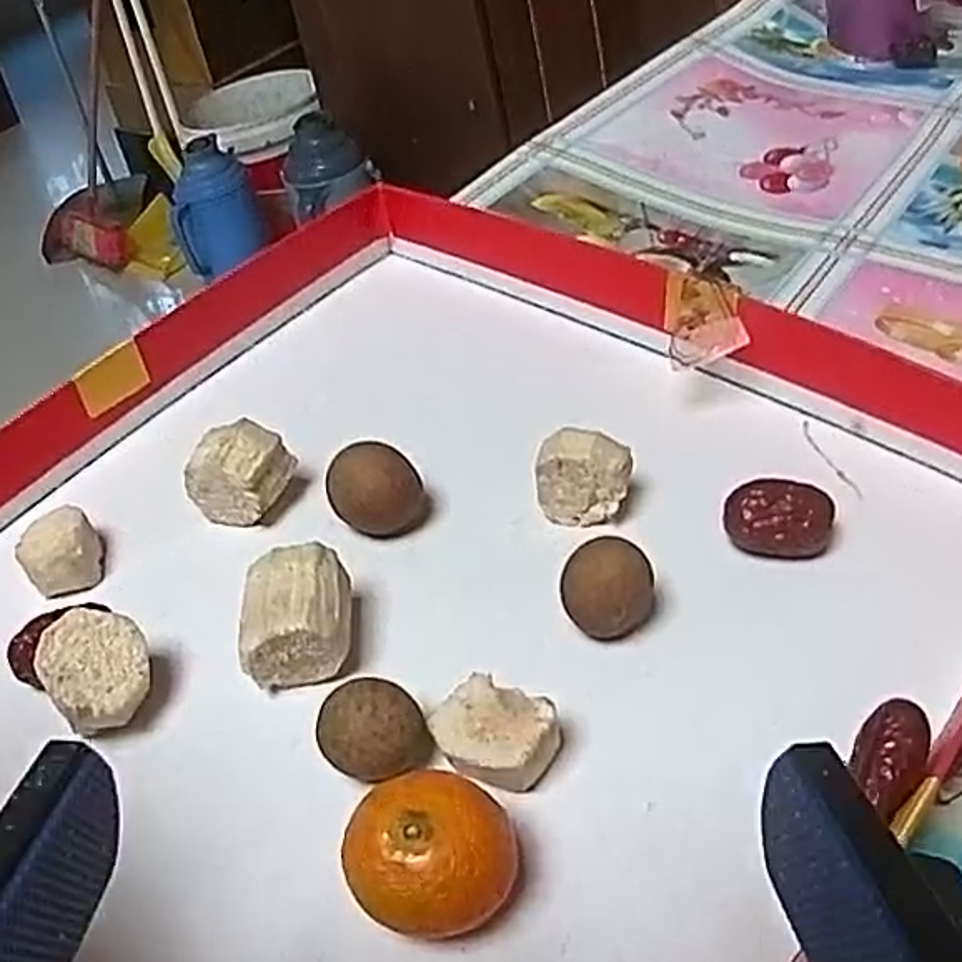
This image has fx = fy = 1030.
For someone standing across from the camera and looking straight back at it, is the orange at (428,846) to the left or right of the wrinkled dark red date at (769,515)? right
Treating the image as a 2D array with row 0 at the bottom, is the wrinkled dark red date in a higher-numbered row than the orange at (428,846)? yes
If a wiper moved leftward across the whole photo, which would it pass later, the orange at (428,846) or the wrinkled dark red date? the orange
